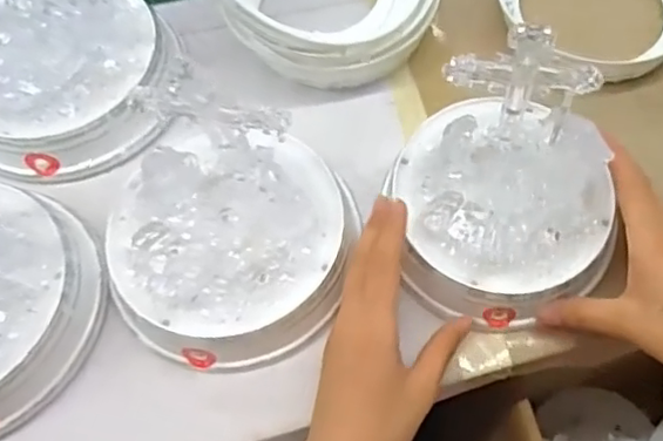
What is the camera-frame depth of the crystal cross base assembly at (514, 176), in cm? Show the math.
Opposite edges: (520, 24), (518, 326)
Actual size parallel to the image plane ≈ 16.9 cm
Size in pixels = √((520 - 518)² + (326 - 24)²) = 302 px
Focal length ≈ 700 px
Depth = focal length × actual size / size in pixels = 700 × 16.9 / 302 = 39.2 cm
